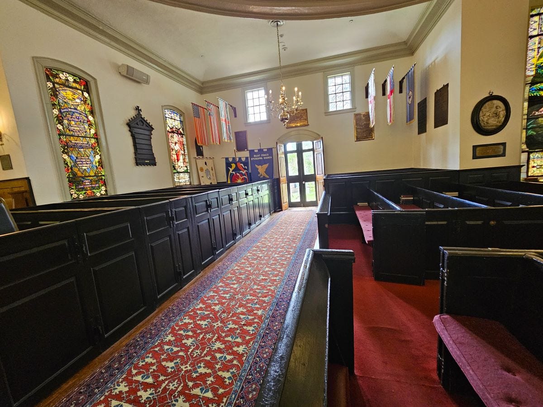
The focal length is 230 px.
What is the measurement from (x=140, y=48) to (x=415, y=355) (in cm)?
773

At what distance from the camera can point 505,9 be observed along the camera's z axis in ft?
13.2

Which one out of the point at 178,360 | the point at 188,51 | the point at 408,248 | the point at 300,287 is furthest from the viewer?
the point at 188,51

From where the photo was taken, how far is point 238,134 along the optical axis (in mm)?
8453

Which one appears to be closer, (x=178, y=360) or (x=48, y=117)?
(x=178, y=360)

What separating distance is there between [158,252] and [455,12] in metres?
6.46

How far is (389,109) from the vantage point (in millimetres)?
6348

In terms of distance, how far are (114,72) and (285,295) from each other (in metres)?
6.06

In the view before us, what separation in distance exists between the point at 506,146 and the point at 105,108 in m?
8.00

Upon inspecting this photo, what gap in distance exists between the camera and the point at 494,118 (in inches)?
168

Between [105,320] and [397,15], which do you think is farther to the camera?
[397,15]

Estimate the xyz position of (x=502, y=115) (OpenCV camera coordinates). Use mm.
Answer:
(4217, -1598, 4223)

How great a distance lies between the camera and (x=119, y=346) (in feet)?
6.79

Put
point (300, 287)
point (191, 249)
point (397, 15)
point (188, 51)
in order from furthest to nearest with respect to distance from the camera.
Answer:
point (188, 51) > point (397, 15) > point (191, 249) > point (300, 287)

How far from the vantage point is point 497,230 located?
2.23 metres

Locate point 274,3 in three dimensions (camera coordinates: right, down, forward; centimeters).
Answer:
(6, -337, 389)

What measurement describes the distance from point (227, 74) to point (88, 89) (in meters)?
4.51

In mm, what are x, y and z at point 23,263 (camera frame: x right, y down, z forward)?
(-1635, 399, 1526)

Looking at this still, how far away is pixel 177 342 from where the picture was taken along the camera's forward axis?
2.06 meters

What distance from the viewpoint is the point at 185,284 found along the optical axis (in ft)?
10.3

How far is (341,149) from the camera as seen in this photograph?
762 centimetres

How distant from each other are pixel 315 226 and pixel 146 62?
611 centimetres

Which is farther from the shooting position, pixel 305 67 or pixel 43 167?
pixel 305 67
